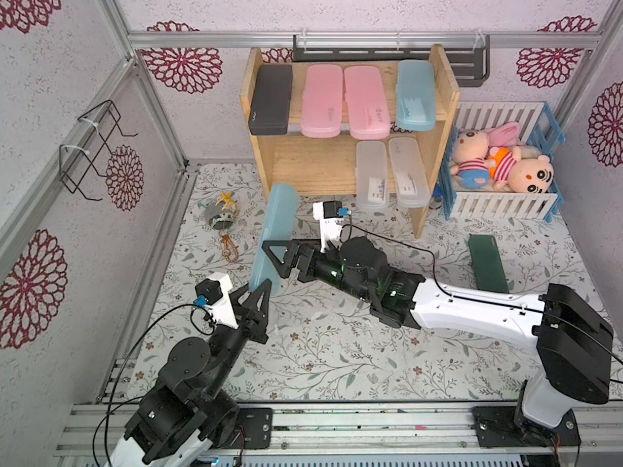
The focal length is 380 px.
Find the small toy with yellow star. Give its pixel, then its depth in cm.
(223, 215), 102.7 cm
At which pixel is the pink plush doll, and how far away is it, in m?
(473, 149), 1.064 m
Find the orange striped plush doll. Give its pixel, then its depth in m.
(522, 168), 1.027 m
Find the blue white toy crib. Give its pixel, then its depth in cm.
(539, 127), 116.6 cm
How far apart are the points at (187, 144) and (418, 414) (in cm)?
102.2
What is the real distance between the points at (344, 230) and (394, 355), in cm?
37.0
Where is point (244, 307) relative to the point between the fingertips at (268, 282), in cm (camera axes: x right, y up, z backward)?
-2.5, -2.6, 7.0
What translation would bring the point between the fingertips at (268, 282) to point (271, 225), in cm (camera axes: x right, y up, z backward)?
0.6, 10.5, 0.3
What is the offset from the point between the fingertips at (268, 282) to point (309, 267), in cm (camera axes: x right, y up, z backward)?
8.3, 3.8, 6.0
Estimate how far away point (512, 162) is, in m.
1.046
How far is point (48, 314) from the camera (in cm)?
72.2
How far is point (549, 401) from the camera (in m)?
0.575
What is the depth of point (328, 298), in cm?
93.8
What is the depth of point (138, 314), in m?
0.929
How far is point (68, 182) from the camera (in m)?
0.726
